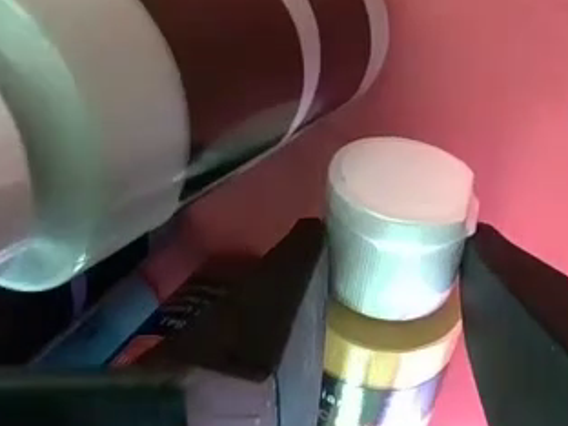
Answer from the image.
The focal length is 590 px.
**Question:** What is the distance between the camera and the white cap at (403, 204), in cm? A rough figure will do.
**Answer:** About 9 centimeters

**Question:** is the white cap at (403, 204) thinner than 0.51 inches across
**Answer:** Nope

